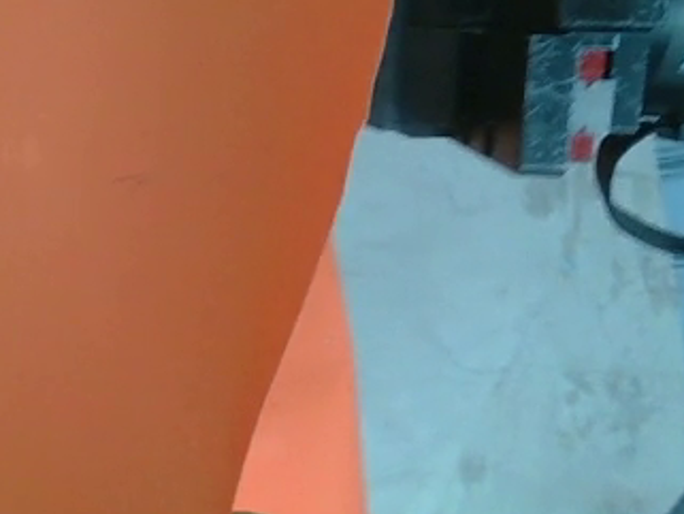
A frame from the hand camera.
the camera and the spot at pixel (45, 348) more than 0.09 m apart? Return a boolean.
true
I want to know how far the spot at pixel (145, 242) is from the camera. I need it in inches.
Roughly 7.2 in.
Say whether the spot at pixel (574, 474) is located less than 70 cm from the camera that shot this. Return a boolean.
true
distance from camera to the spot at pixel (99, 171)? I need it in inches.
It's about 7.0 in away.
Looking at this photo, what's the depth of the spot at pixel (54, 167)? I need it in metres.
0.174 m, roughly.
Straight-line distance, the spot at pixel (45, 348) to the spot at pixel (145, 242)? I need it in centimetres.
~3.2 cm
